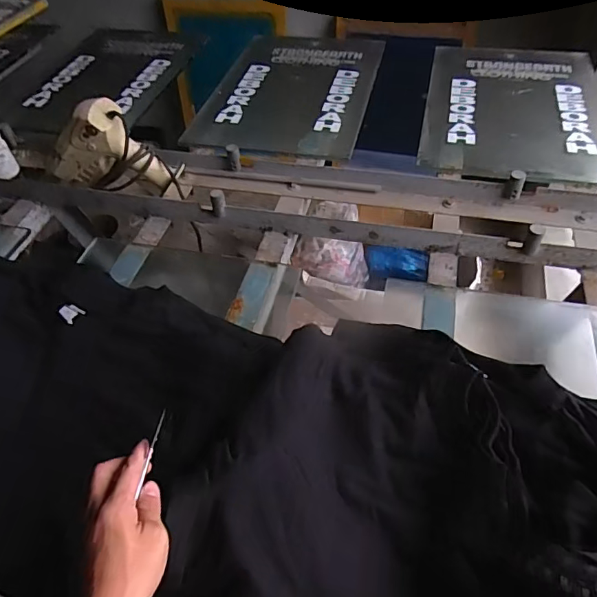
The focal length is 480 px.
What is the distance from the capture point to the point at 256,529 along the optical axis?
1.487 feet

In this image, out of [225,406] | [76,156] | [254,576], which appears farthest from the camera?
[76,156]

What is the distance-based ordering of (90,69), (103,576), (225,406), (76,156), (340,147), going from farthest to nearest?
(90,69) > (340,147) > (76,156) > (225,406) > (103,576)

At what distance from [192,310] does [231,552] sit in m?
0.35

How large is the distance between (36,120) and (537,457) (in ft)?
5.42

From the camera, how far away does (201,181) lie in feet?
3.51

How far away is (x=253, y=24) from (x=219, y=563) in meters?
2.57

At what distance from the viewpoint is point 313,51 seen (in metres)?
1.46

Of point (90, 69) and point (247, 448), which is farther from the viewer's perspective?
point (90, 69)

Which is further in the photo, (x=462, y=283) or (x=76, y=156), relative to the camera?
(x=462, y=283)

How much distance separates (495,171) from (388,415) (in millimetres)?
645

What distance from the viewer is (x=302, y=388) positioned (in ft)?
1.86

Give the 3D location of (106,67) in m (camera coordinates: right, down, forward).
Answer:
(-0.633, -0.762, 1.587)

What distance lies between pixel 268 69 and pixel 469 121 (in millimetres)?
620

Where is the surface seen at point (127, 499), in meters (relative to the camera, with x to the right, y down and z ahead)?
(-0.145, 0.171, 0.409)

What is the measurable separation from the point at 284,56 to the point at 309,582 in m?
1.42

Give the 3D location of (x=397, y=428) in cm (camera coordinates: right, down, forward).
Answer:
(11.5, 15.1, 55.8)

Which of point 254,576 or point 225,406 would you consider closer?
point 254,576

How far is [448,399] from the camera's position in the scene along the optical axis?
1.847 ft

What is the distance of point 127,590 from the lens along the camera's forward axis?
1.209 ft

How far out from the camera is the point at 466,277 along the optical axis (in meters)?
1.64

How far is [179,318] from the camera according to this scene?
702 mm

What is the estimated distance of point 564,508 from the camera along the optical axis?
1.479ft
